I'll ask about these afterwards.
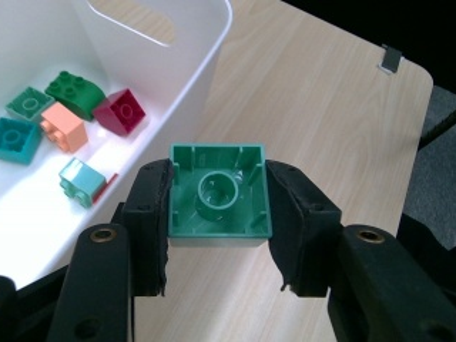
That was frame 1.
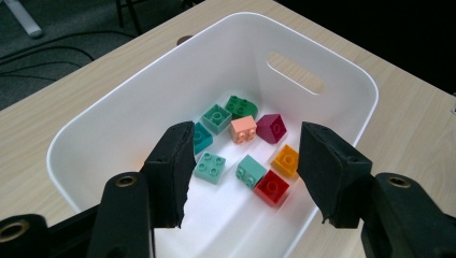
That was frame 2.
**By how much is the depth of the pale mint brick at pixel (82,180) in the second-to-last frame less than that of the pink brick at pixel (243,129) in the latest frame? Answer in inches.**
3.0 inches

